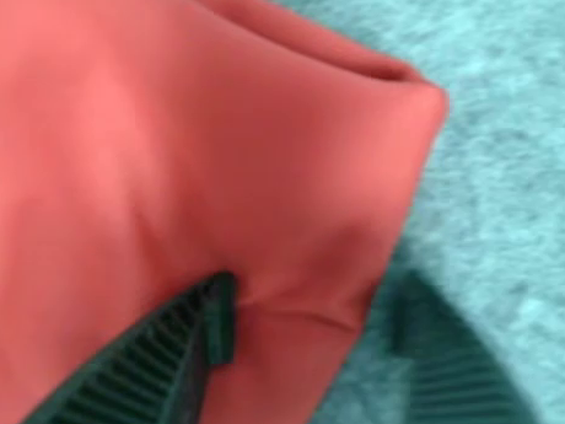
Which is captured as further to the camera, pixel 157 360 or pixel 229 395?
pixel 229 395

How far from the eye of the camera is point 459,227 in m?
0.139

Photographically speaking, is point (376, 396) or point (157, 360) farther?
point (376, 396)

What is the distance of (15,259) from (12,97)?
1.57 inches

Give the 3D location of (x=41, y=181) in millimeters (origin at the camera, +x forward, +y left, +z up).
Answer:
(137, 59, 8)

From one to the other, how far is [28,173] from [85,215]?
0.69 inches

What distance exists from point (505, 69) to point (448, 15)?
0.071 ft

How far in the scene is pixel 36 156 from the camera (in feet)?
0.450

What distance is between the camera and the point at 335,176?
4.89 inches

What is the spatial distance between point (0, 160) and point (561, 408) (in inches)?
5.62

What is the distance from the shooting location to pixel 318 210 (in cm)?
12.5

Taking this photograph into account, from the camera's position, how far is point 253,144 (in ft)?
0.421

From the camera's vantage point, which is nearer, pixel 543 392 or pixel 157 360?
pixel 157 360

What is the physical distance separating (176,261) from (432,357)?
0.065 meters

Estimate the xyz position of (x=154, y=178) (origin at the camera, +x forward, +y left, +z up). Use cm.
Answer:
(13.4, 3.1, 0.8)

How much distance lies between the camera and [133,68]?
133mm

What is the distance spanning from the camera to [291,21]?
0.433 ft

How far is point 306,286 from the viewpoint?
0.129 m

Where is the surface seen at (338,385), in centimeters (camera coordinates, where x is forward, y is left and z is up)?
(13.2, -1.3, -4.0)

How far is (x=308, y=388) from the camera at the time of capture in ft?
0.426

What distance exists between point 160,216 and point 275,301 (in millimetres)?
35
